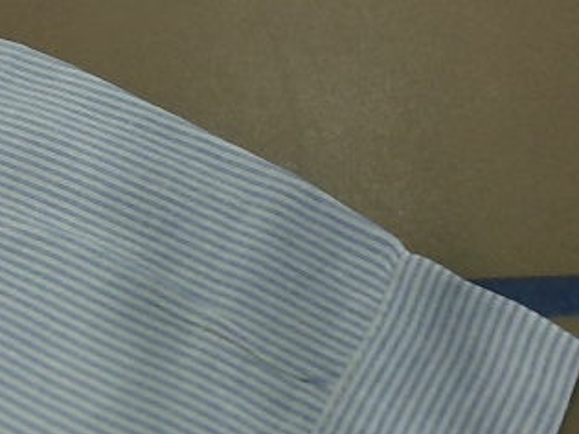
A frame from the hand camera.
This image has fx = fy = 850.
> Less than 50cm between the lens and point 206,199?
Yes.
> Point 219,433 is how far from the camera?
17.6cm.
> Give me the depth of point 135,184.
20.7cm.
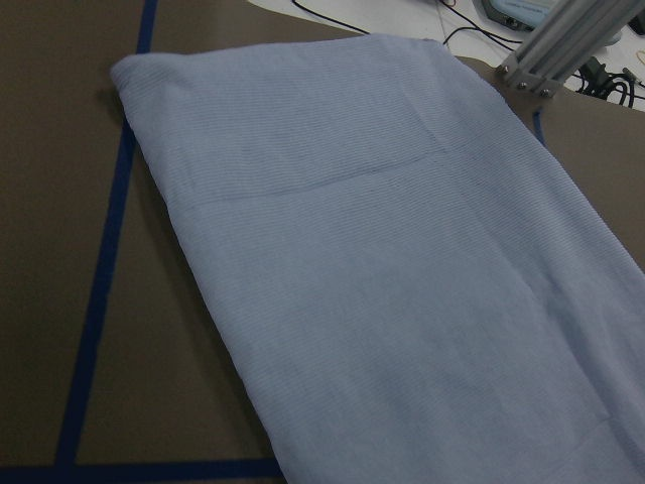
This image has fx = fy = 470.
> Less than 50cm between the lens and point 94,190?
Yes.
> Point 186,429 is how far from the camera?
25.9cm.
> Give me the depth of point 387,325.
32.9cm.
